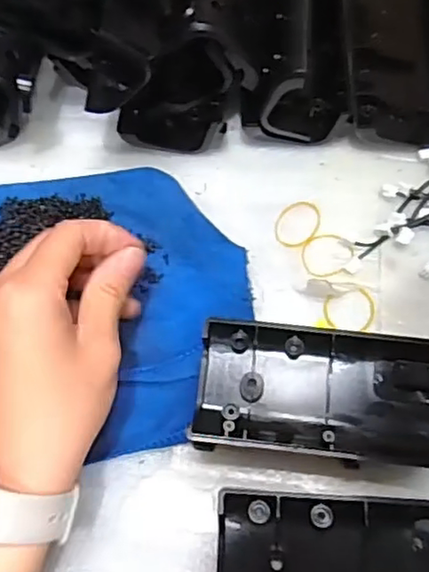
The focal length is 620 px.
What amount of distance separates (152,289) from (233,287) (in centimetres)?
4.8

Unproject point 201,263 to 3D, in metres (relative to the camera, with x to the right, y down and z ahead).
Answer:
(-0.008, -0.014, 0.361)

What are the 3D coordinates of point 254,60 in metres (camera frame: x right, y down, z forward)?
(0.024, -0.134, 0.360)

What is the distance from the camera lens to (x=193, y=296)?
35.9 centimetres

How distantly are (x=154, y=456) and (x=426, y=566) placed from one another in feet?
0.469

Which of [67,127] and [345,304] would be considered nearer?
[345,304]

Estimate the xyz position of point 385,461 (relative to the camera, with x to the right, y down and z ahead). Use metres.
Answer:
(0.087, 0.089, 0.321)

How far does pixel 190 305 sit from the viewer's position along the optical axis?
0.356 meters

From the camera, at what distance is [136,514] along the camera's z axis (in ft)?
1.053

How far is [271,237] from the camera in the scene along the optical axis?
37.9cm

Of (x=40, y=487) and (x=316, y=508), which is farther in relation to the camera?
(x=316, y=508)

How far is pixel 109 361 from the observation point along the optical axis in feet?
0.912

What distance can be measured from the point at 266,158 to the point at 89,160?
118 millimetres

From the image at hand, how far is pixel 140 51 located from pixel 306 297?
0.165 meters

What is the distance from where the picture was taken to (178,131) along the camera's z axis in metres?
0.420

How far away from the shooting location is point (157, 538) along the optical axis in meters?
0.316

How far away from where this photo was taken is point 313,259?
373mm

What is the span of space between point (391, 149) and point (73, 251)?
228 millimetres

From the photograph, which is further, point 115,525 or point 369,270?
point 369,270

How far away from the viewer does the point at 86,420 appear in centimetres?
27.1

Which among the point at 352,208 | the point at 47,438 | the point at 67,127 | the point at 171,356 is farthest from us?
the point at 67,127

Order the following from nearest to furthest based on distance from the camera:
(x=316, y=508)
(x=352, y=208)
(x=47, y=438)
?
(x=47, y=438)
(x=316, y=508)
(x=352, y=208)

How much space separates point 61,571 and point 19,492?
76mm
